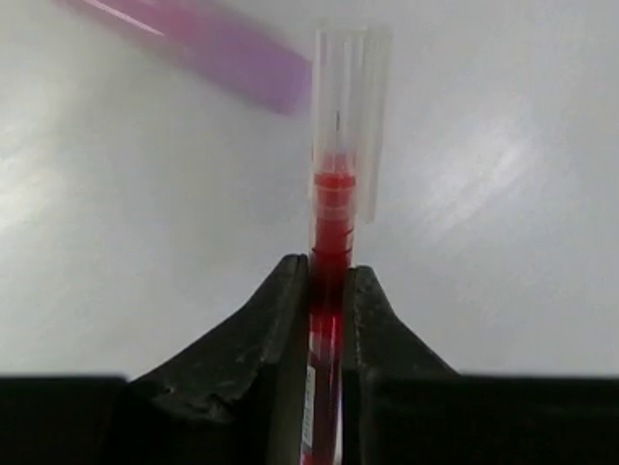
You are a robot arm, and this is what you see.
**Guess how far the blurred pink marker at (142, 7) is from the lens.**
It's roughly 8.7 in from the lens.

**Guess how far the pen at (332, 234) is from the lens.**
It's roughly 5.3 in from the lens.

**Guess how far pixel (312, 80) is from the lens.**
It's roughly 9.6 in from the lens.

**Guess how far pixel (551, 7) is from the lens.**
It's roughly 10.4 in from the lens.

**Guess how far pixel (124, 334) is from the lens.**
It's roughly 9.9 in from the lens.

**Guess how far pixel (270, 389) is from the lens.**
It's roughly 3.1 in from the lens.

